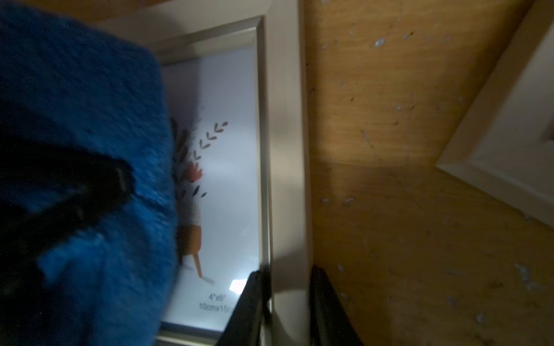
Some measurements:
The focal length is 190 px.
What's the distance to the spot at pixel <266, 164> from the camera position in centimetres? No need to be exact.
Close to 9 cm.
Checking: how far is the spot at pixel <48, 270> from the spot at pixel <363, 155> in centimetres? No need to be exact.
About 14 cm, straight-line.
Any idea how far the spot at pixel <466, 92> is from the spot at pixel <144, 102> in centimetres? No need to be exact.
Somewhere around 14 cm.
